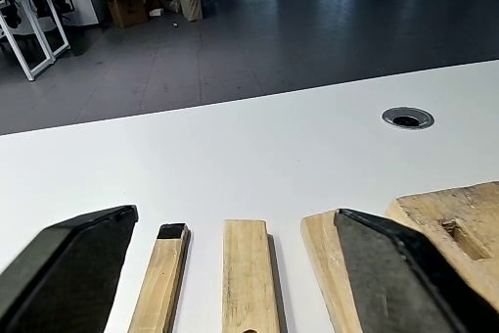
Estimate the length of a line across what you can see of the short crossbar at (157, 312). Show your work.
Physical span ≈ 2.8 cm
Edge pixels: (135, 307), (174, 317)
Span in the image = √((174 - 135)² + (317 - 307)²) = 40 px
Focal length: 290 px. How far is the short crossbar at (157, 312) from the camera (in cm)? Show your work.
Depth = focal length × physical span / span in the image = 290 × 2.8 / 40 = 20.3 cm
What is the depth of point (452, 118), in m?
0.370
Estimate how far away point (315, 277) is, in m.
0.225
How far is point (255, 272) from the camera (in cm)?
20.7
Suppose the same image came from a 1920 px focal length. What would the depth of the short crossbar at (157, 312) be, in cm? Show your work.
Depth = focal length × physical span / span in the image = 1920 × 2.8 / 40 = 134.4 cm
